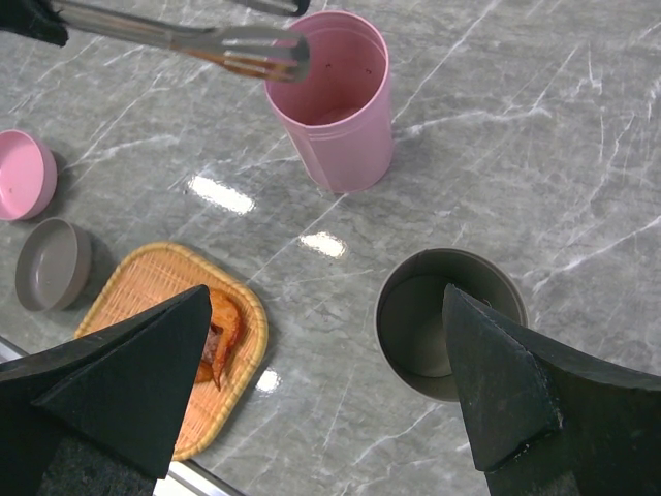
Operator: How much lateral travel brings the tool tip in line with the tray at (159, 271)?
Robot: 7.8 inches to the left
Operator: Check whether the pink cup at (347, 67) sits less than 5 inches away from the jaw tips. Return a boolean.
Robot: False
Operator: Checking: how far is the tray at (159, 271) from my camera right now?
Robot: 18.1 inches
